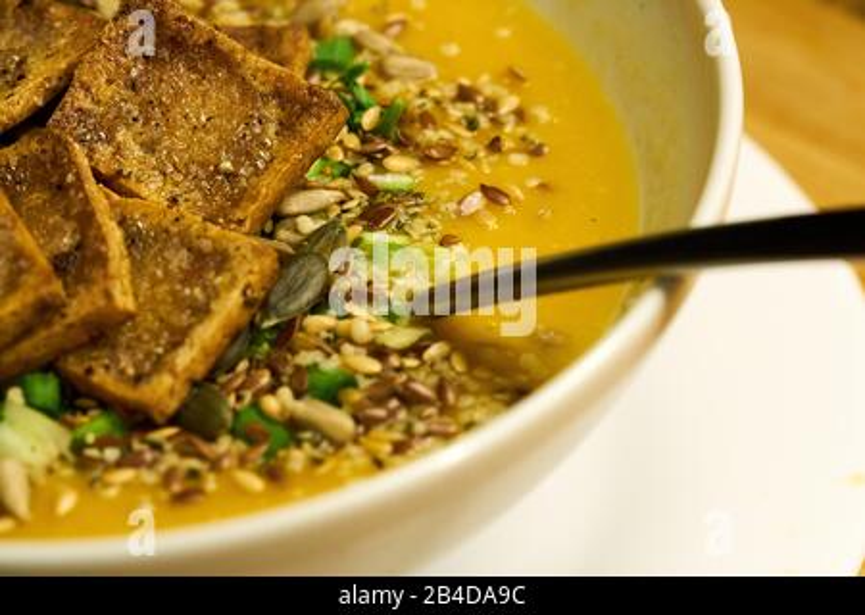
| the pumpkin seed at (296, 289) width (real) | 0.7cm. |
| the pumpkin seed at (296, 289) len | 1.5cm. |
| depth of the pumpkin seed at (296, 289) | 32.6cm. |
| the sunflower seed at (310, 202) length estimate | 1.2cm. |
